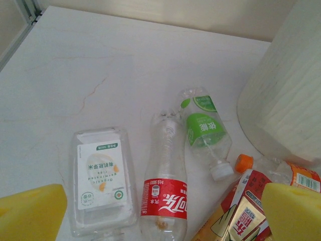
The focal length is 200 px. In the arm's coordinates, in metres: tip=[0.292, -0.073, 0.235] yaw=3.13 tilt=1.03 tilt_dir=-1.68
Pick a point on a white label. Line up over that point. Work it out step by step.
White label: at (100, 176)
Going straight down, the gripper lands at: (143, 226)
Offset right in the image ≈ -0.061 m
Offset up in the image ≈ 0.059 m
Image right, in the arm's axes = (cos(yaw), sin(yaw)) = (cos(3.13), sin(3.13)) = (-1.000, 0.012)
Image up, in the arm's axes = (-sin(yaw), cos(yaw)) = (-0.012, -1.000)
Move = offset right * image right + offset up * image up = -0.061 * (-1.000, 0.012) + 0.059 * (-0.012, -1.000) = (0.060, -0.060) m
Goal = tip + move = (0.292, -0.073) + (0.060, -0.060) = (0.352, -0.133) m
Distance to move = sqrt(0.060^2 + (-0.060)^2) = 0.085 m
Lined up to begin with (within 0.02 m)? 0.085 >= 0.02, so no
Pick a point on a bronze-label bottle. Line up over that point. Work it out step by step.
Bronze-label bottle: at (241, 211)
Going straight down, the gripper lands at: (143, 226)
Offset right in the image ≈ 0.119 m
Offset up in the image ≈ 0.015 m
Image right, in the arm's axes = (cos(yaw), sin(yaw)) = (cos(3.13), sin(3.13)) = (-1.000, 0.012)
Image up, in the arm's axes = (-sin(yaw), cos(yaw)) = (-0.012, -1.000)
Move = offset right * image right + offset up * image up = 0.119 * (-1.000, 0.012) + 0.015 * (-0.012, -1.000) = (-0.119, -0.014) m
Goal = tip + move = (0.292, -0.073) + (-0.119, -0.014) = (0.173, -0.087) m
Distance to move = sqrt((-0.119)^2 + (-0.014)^2) = 0.120 m
Lined up to begin with (within 0.02 m)? 0.120 >= 0.02, so no
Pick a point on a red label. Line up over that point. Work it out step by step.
Red label: at (165, 198)
Going straight down, the gripper lands at: (143, 226)
Offset right in the image ≈ 0.025 m
Offset up in the image ≈ 0.030 m
Image right, in the arm's axes = (cos(yaw), sin(yaw)) = (cos(3.13), sin(3.13)) = (-1.000, 0.012)
Image up, in the arm's axes = (-sin(yaw), cos(yaw)) = (-0.012, -1.000)
Move = offset right * image right + offset up * image up = 0.025 * (-1.000, 0.012) + 0.030 * (-0.012, -1.000) = (-0.025, -0.030) m
Goal = tip + move = (0.292, -0.073) + (-0.025, -0.030) = (0.267, -0.103) m
Distance to move = sqrt((-0.025)^2 + (-0.030)^2) = 0.039 m
Lined up to begin with (within 0.02 m)? 0.039 >= 0.02, so no
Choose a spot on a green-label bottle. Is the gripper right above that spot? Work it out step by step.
Green-label bottle: at (205, 131)
Going straight down, the gripper lands at: (143, 226)
Offset right in the image ≈ 0.090 m
Offset up in the image ≈ 0.132 m
Image right, in the arm's axes = (cos(yaw), sin(yaw)) = (cos(3.13), sin(3.13)) = (-1.000, 0.012)
Image up, in the arm's axes = (-sin(yaw), cos(yaw)) = (-0.012, -1.000)
Move = offset right * image right + offset up * image up = 0.090 * (-1.000, 0.012) + 0.132 * (-0.012, -1.000) = (-0.092, -0.131) m
Goal = tip + move = (0.292, -0.073) + (-0.092, -0.131) = (0.200, -0.204) m
Distance to move = sqrt((-0.092)^2 + (-0.131)^2) = 0.160 m
Lined up (within 0.02 m)? 0.160 >= 0.02, so no
